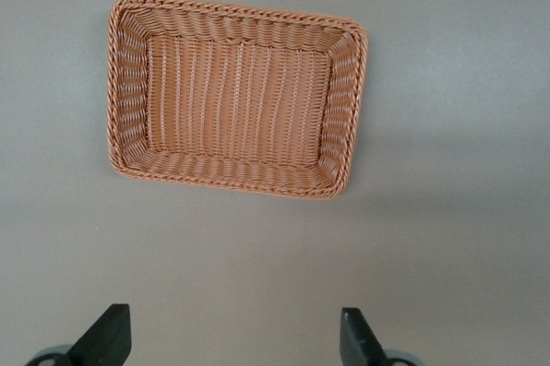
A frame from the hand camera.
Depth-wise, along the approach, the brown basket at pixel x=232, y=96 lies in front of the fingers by 39.4 centimeters.
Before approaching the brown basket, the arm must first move 3.0 centimeters to the left and 17.4 centimeters up.
